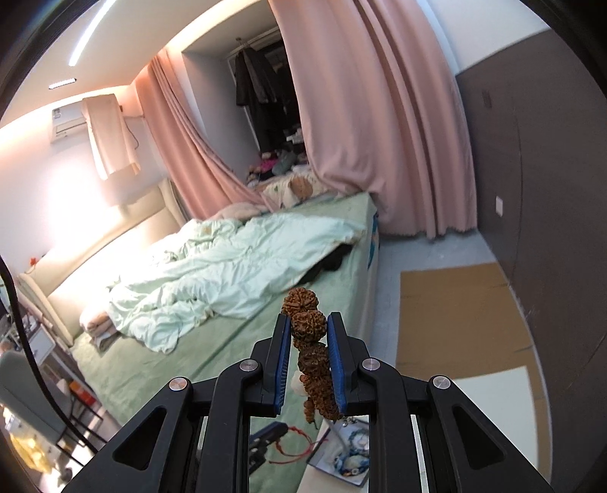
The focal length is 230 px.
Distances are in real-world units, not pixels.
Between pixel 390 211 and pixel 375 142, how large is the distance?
504mm

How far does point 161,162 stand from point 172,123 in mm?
570

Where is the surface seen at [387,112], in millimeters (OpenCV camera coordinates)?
(499, -925, 1189)

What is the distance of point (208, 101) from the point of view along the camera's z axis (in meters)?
1.715

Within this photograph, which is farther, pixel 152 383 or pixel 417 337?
pixel 417 337

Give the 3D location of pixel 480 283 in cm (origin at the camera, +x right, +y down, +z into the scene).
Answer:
(98.5, 12.6, 106.5)

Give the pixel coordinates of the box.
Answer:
(322,467)

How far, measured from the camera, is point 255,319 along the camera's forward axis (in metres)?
0.751

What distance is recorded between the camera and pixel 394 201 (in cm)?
152.9

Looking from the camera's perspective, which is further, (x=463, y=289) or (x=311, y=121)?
(x=311, y=121)

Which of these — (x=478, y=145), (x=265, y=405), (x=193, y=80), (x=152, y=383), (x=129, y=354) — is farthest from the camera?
(x=193, y=80)

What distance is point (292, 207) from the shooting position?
1.816 m

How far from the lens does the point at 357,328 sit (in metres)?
0.723

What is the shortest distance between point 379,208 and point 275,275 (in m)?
1.087

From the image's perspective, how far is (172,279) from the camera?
1.065 m

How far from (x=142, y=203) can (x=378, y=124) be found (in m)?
2.195

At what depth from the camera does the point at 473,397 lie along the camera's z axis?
1.004ft

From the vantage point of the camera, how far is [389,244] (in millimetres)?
1752

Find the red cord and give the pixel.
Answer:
(300,443)
